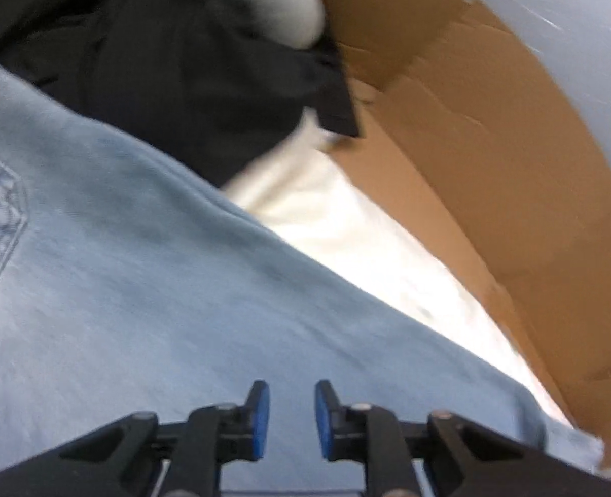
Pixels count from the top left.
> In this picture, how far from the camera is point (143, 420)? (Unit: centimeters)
Approx. 8.6 centimeters.
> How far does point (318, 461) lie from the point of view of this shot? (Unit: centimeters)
Approx. 22.2 centimeters.
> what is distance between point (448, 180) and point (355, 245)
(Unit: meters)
Approx. 0.219 meters.
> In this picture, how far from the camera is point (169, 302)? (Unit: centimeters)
Approx. 23.1 centimeters.
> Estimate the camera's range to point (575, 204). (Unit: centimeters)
Approx. 39.0 centimeters.
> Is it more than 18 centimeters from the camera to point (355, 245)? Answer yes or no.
Yes.
